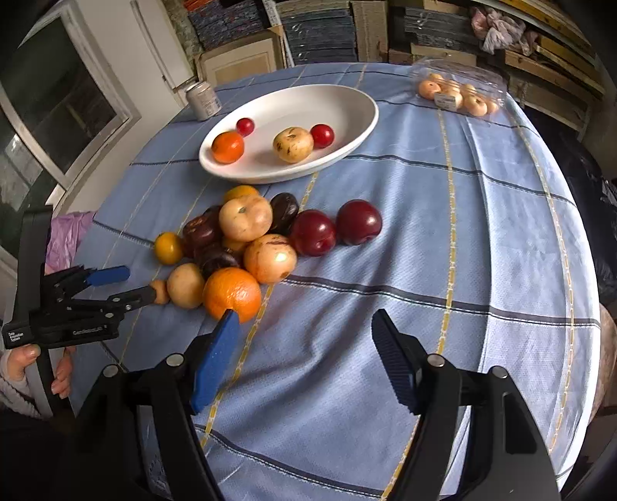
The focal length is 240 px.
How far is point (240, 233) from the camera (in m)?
0.184
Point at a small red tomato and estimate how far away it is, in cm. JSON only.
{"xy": [322, 133], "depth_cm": 25.4}
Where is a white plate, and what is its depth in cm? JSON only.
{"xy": [339, 106], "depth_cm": 31.6}
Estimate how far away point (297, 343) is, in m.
0.178
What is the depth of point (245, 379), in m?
0.169
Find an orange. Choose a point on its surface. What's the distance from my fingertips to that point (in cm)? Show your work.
Where the fingertips would meet: at (306, 318), depth: about 12.9 cm
Orange: at (234, 289), depth: about 16.9 cm
Forward = object depth - fingertip depth = 16.9 - 12.9 = 4.0 cm
Right of the fingertips: about -5.3 cm
Down from the fingertips: about -1.0 cm
Straight-line distance = sqrt(forward^2 + right^2 + down^2) = sqrt(4.0^2 + (-5.3)^2 + (-1.0)^2) = 6.7 cm
